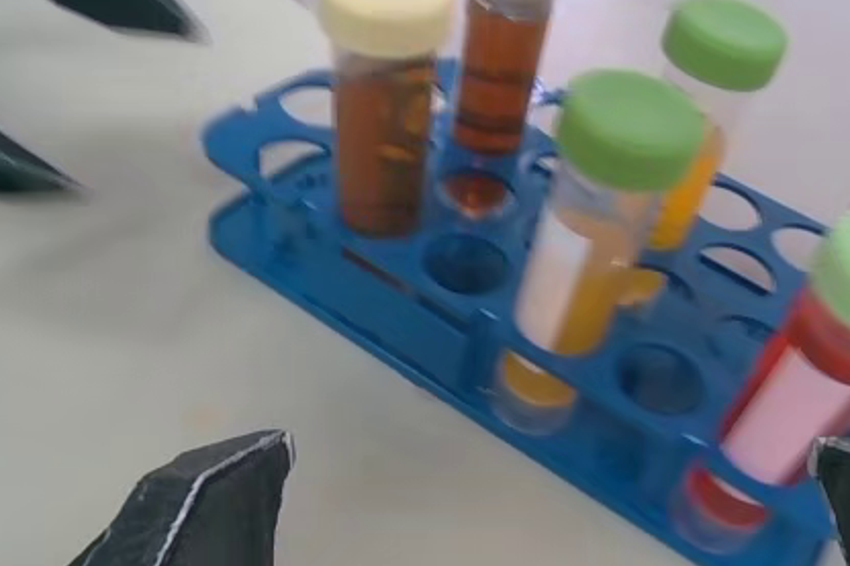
Which direction in the image, down or up, should the green cap seen at <632, 133> be moved toward the cream cap seen at <387, 3>?
Answer: Up.
Measured against the green cap seen at <632, 133>, does the cream cap seen at <387, 3> sit left or right in the frame?
Answer: Left.
If the gripper fingers can only open to 5 cm, is the green cap seen at <632, 133> too wide to fit between them? Return a boolean.
Answer: False
